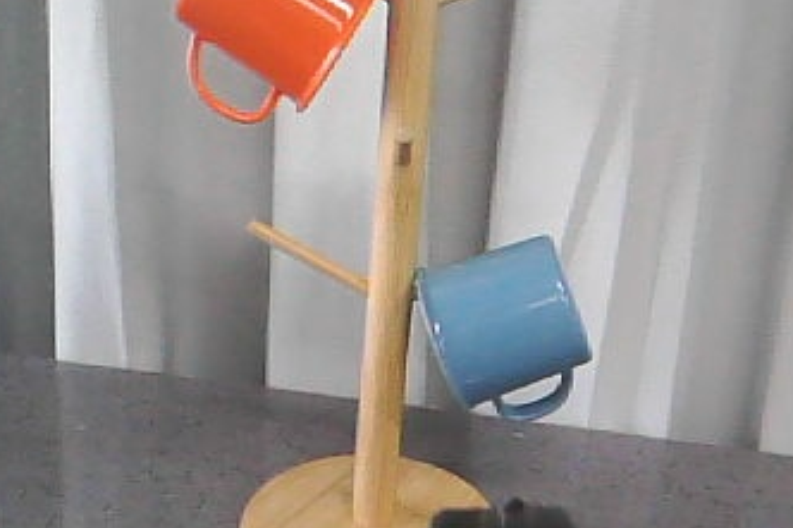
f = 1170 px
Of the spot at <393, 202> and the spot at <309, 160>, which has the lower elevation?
spot at <309, 160>

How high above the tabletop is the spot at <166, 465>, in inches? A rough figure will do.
0

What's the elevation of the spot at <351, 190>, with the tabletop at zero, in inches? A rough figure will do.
5

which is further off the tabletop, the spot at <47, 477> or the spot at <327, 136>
spot at <327, 136>

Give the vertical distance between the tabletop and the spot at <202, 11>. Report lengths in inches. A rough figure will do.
10

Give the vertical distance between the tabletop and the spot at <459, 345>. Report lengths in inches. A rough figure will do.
5

